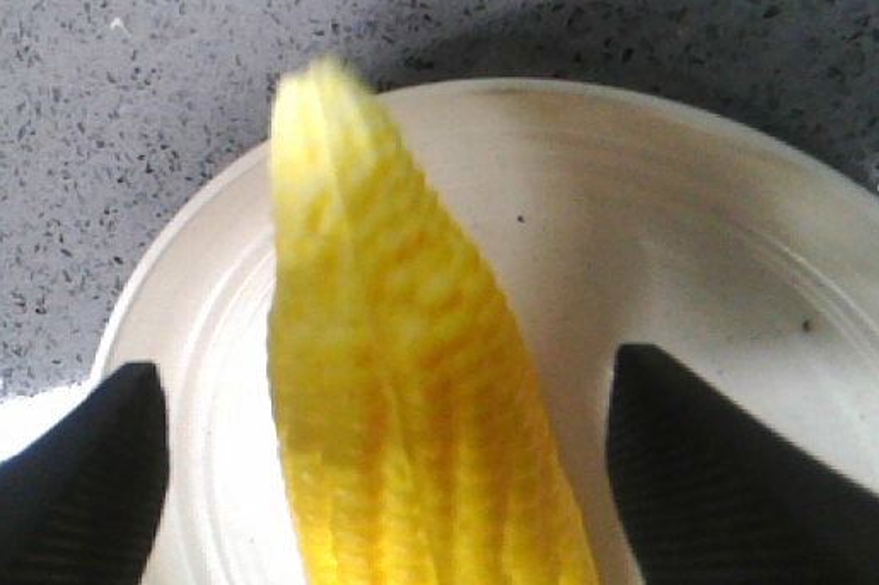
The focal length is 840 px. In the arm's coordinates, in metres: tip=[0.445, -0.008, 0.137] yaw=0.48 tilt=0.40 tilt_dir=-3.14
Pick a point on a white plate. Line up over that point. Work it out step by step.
White plate: at (680, 198)
Spot straight below the gripper: (405, 387)
Error right in the image: about 0.036 m
Error up in the image: about 0.023 m
Image right, in the arm's axes = (cos(yaw), sin(yaw)) = (cos(0.48), sin(0.48)) = (0.887, 0.462)
Image up, in the arm's axes = (-sin(yaw), cos(yaw)) = (-0.462, 0.887)
Move = error right * image right + error up * image up = 0.036 * (0.887, 0.462) + 0.023 * (-0.462, 0.887) = (0.021, 0.037) m
New position = tip + move = (0.445, -0.008) + (0.021, 0.037) = (0.466, 0.029) m
Distance to move = sqrt(0.021^2 + 0.037^2) = 0.043 m
Lined up to begin with (within 0.02 m)? 0.043 >= 0.02, so no
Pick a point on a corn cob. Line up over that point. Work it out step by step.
Corn cob: at (407, 420)
Spot straight below the gripper: (405, 387)
Error right in the image: about 0.000 m
Error up in the image: about -0.006 m
Image right, in the arm's axes = (cos(yaw), sin(yaw)) = (cos(0.48), sin(0.48)) = (0.887, 0.462)
Image up, in the arm's axes = (-sin(yaw), cos(yaw)) = (-0.462, 0.887)
Move = error right * image right + error up * image up = 0.000 * (0.887, 0.462) + (-0.006) * (-0.462, 0.887) = (0.003, -0.005) m
New position = tip + move = (0.445, -0.008) + (0.003, -0.005) = (0.448, -0.013) m
Distance to move = sqrt(0.003^2 + (-0.005)^2) = 0.006 m
Lined up to begin with (within 0.02 m)? 0.006 < 0.02, so yes
